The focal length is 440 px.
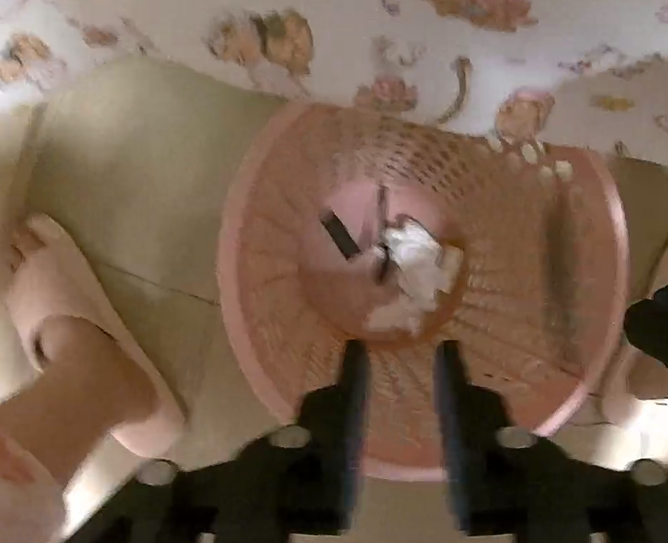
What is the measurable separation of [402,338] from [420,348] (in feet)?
0.069

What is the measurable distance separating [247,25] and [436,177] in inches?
11.90

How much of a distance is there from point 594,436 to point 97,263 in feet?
2.053

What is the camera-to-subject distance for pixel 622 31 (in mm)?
84

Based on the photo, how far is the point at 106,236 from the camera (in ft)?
1.362

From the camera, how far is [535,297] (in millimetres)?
319

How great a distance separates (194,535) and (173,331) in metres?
0.383

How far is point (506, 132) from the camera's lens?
0.169 m

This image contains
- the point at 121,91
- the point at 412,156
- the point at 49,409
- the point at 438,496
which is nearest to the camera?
the point at 49,409

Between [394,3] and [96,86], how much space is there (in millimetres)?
428

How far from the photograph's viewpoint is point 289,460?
0.078m

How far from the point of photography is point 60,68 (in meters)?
0.195

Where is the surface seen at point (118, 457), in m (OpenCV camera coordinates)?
(-0.249, 0.209, 0.424)

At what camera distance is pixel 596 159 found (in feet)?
0.748

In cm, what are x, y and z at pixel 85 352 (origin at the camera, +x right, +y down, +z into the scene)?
(-22.4, 7.4, 34.4)

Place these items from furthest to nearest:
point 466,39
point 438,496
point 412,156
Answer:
1. point 438,496
2. point 412,156
3. point 466,39

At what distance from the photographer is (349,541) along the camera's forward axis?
0.456 m

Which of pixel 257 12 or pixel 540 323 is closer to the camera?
pixel 257 12

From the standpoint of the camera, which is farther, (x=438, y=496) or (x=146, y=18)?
(x=438, y=496)

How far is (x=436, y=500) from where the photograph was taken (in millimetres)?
460

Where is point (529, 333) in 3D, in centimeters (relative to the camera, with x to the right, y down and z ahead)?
(14.7, 4.9, 31.0)

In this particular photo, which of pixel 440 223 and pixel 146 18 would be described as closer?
pixel 146 18

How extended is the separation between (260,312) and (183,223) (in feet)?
0.692
